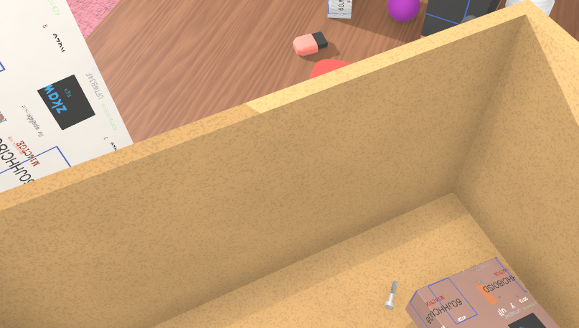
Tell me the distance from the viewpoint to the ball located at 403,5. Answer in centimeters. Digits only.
63.2
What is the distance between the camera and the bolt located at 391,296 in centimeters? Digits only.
44.9
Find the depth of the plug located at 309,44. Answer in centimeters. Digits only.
62.6
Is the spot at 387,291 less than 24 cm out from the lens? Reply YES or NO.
NO
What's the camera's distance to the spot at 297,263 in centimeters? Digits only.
47.6
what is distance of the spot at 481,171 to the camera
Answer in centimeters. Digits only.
45.2
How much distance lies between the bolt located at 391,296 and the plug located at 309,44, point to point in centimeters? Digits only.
31.9
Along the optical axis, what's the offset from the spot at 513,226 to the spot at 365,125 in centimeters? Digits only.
-8.5
